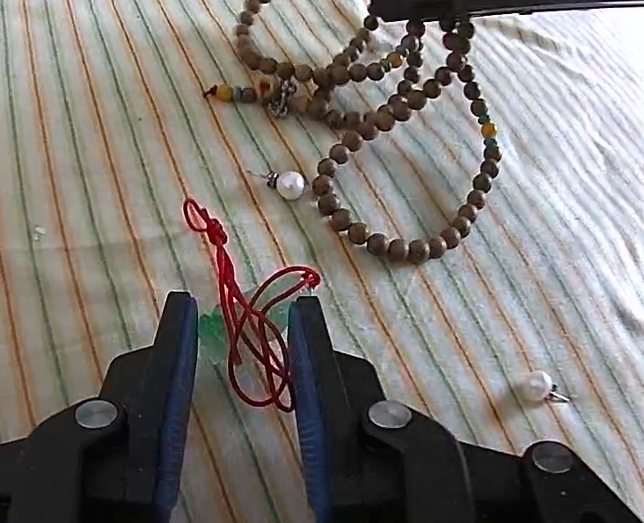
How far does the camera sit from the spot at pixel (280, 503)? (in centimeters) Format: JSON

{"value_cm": 11.8}

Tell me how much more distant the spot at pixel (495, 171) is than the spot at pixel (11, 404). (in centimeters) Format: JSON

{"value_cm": 6.9}

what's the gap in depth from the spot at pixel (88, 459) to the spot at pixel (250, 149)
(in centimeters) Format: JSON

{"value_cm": 9.8}

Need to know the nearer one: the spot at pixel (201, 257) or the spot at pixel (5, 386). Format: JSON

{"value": "spot at pixel (5, 386)"}

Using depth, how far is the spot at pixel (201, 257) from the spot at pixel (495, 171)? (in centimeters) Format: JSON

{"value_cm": 10.3}

